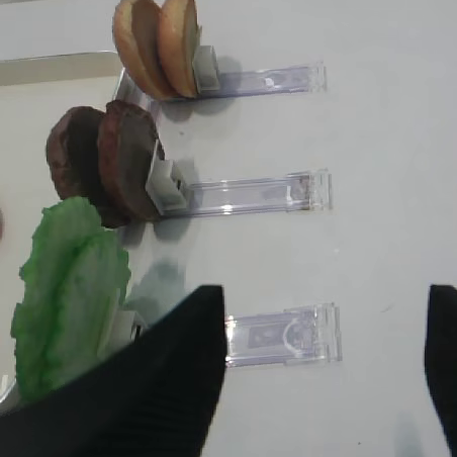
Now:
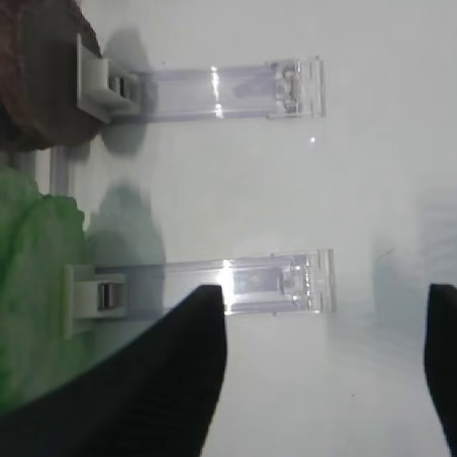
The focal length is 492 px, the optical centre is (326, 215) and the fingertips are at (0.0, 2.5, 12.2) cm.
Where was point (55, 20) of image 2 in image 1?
[142, 131]
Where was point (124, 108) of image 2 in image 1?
[176, 204]
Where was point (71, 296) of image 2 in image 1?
[111, 321]
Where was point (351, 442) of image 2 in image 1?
out of view
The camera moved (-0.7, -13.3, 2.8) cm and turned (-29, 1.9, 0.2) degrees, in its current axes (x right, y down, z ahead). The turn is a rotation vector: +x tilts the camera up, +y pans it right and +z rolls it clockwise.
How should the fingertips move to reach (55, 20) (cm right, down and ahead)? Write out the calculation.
Same point in image 1: (142, 131)
Lens distortion: small
Without the rotation = (142, 131) rotated by (29, -1.9, -0.2) degrees = (70, -182)
Disparity in y = -182 - 20 = -202 px
Pixels from centre = -182 - 215 = -397 px
Depth = (focal length * move down - pixels from centre * move ahead) / disparity = (492 * (-13.3) - (-397) * 2.8) / (-202) = (-6543.6 - (-1111.6)) / (-202) = -5432 / (-202) = 26.9 cm
Right of the camera = (x - centre x) * depth / focal length = (55 - 326) * 26.9 / 492 = -14.8 cm
Down from the camera = (y - centre y) * depth / focal length = (20 - 215) * 26.9 / 492 = -10.7 cm
From the fingertips = (right, down, depth) - fingertips = (-14.8, -10.7, 26.9) - (0.0, 2.5, 12.2) = (-14.8, -13.2, 14.7) cm
Between the fingers? no
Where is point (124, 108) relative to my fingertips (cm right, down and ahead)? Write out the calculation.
Same point in image 1: (176, 204)
Lens distortion: small
Without the rotation = (176, 204) rotated by (29, -1.9, -0.2) degrees = (132, -74)
Disparity in y = -74 - 108 = -182 px
Pixels from centre = -74 - 215 = -289 px
Depth = (focal length * move down - pixels from centre * move ahead) / disparity = (492 * (-13.3) - (-289) * 2.8) / (-182) = (-6543.6 - (-809.2)) / (-182) = -5734.4 / (-182) = 31.5 cm
Right of the camera = (x - centre x) * depth / focal length = (124 - 326) * 31.5 / 492 = -12.9 cm
Down from the camera = (y - centre y) * depth / focal length = (108 - 215) * 31.5 / 492 = -6.9 cm
From the fingertips = (right, down, depth) - fingertips = (-12.9, -6.9, 31.5) - (0.0, 2.5, 12.2) = (-12.9, -9.4, 19.3) cm
Between the fingers? no
